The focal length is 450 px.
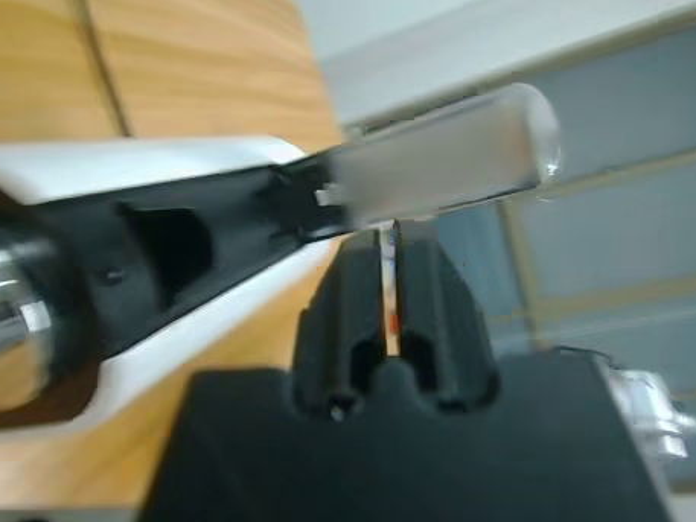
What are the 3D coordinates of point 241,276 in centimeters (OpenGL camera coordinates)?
(-4.7, -0.7, -20.4)

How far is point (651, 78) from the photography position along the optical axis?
194.7 cm

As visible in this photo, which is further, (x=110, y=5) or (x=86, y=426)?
(x=110, y=5)

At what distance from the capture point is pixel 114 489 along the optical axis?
36.0cm

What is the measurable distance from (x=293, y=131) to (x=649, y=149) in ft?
6.367

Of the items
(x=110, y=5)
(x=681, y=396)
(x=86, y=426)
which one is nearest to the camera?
(x=86, y=426)

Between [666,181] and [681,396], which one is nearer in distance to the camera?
[666,181]

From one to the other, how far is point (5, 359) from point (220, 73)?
0.564 m

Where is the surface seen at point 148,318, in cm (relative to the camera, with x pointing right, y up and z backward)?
(-6.7, -2.0, -15.6)

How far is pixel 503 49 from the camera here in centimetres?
193.1

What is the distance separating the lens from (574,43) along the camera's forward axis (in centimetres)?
184.2

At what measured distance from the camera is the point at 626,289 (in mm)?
2183

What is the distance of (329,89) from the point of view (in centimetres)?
221.7

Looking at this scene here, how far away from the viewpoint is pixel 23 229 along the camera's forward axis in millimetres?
141

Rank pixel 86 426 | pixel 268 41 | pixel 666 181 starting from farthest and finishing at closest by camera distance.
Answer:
pixel 666 181, pixel 268 41, pixel 86 426

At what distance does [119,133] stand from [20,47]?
97 millimetres

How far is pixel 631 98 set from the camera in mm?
1988

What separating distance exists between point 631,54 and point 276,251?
2340mm

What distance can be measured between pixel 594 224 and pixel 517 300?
0.541 metres

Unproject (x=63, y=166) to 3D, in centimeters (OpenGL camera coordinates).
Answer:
(-9.1, 3.0, -15.1)

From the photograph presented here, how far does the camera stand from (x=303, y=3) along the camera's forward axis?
213.8 centimetres

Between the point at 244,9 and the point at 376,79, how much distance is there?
1511 mm

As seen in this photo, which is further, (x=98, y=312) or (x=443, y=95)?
(x=443, y=95)
